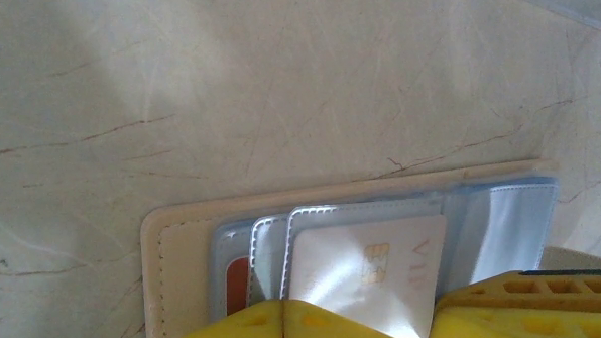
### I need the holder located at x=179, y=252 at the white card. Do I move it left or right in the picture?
Right.

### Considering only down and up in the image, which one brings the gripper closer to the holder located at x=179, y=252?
Up.

